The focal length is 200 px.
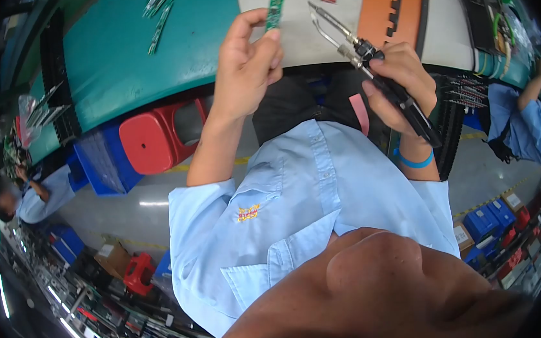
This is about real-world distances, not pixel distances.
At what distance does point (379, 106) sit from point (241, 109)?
0.502 feet

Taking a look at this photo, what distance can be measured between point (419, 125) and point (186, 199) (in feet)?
1.199

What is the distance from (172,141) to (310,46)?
2.132ft

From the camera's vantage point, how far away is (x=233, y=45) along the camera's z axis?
0.178 meters

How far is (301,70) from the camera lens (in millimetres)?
537

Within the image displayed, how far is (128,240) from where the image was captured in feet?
5.823

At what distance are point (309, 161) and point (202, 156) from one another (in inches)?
7.49

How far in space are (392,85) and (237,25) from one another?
175 mm

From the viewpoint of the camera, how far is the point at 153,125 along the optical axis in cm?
64.7

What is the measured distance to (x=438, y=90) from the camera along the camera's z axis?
0.460 meters

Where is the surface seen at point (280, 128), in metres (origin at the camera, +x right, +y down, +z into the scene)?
(0.027, -0.107, 0.513)

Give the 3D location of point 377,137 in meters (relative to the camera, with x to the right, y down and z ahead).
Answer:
(0.316, -0.089, 0.518)

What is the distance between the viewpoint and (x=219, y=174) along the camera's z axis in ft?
1.117

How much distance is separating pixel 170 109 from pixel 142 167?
0.940 ft

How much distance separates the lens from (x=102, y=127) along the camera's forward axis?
743 mm

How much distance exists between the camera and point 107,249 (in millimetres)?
1693

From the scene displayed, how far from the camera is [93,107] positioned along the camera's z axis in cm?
31.3

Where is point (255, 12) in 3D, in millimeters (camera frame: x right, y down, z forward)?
(-15, -168, 165)
